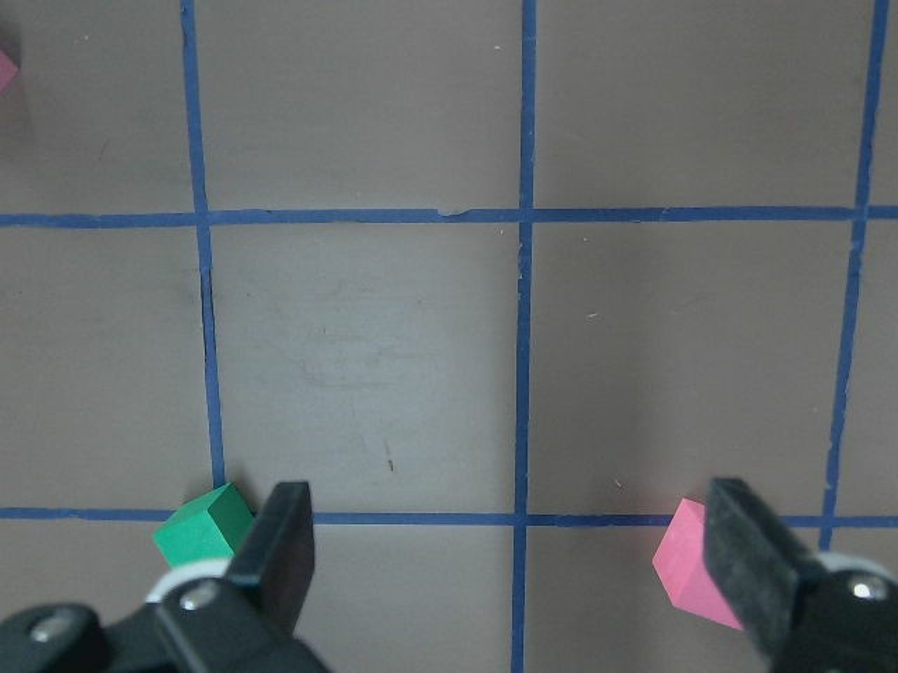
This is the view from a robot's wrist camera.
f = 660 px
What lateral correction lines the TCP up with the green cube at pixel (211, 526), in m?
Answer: 0.198 m left
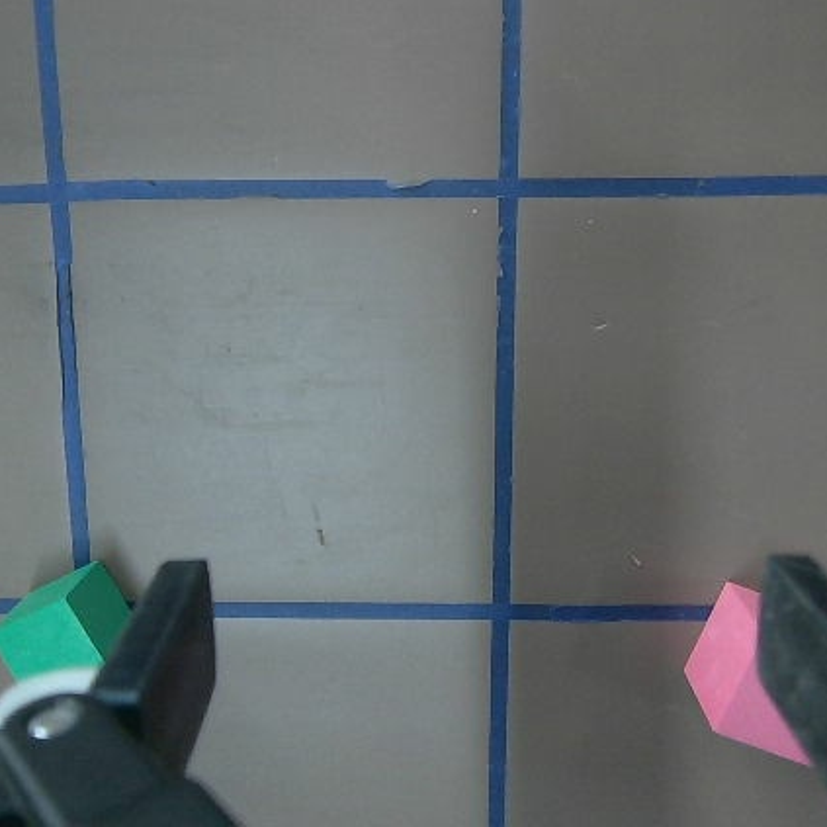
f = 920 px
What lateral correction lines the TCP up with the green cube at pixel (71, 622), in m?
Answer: 0.199 m left
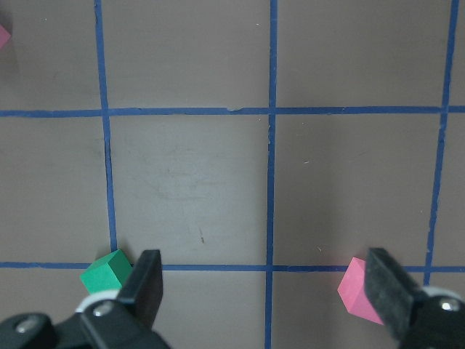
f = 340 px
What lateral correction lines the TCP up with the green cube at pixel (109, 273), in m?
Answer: 0.199 m left
